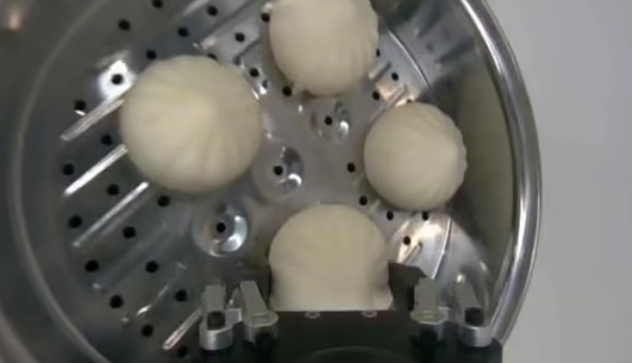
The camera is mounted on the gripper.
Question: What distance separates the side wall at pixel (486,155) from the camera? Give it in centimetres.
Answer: 27.6 cm

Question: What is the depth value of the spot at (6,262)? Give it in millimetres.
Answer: 169 mm

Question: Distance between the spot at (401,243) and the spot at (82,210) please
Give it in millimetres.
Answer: 200 mm

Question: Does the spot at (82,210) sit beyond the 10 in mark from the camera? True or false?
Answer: false

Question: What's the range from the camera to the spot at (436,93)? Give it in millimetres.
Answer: 297 mm

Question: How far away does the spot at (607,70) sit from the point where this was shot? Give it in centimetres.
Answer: 44.7 cm

